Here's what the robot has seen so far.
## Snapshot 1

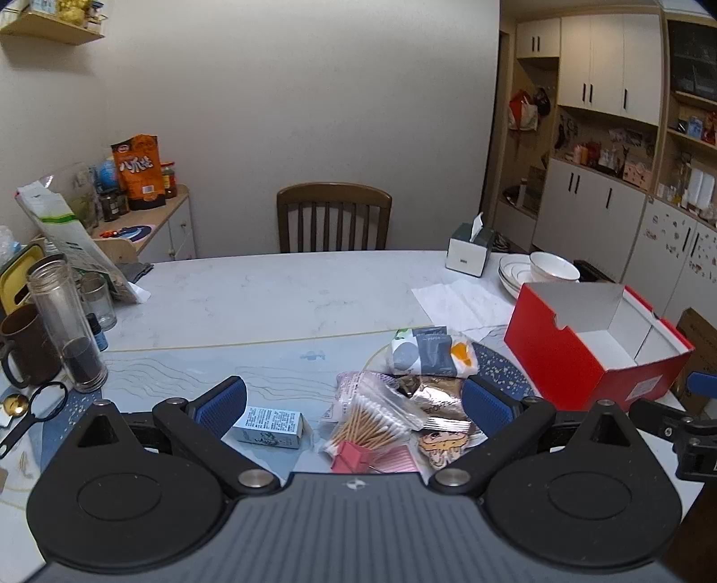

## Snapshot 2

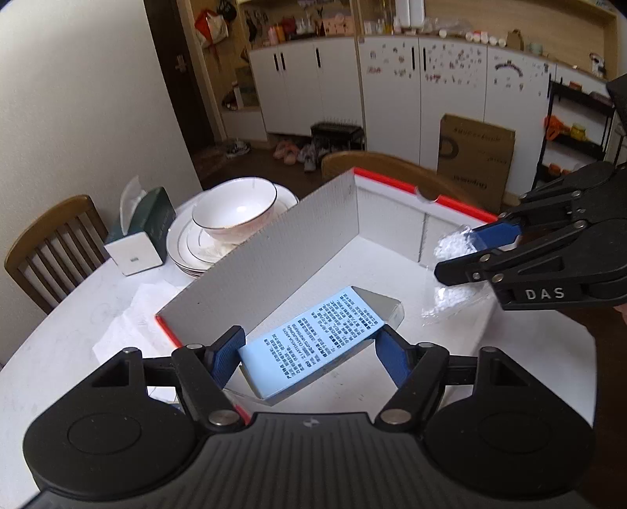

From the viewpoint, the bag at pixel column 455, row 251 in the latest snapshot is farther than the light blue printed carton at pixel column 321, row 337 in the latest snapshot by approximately 5 cm.
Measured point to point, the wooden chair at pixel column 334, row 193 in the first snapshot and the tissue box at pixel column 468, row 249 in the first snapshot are 74 cm apart.
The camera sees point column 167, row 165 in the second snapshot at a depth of 112 cm.
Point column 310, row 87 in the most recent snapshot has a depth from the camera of 190 cm.
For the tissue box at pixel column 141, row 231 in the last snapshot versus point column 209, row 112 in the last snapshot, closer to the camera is the tissue box at pixel column 141, row 231 in the last snapshot.
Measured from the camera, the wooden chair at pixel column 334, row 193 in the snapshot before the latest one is 128 cm away.
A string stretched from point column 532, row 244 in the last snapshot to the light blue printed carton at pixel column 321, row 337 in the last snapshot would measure 12 cm.
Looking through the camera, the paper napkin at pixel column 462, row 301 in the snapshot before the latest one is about 61 cm away.
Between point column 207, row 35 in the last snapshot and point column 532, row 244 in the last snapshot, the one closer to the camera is point column 532, row 244 in the last snapshot.
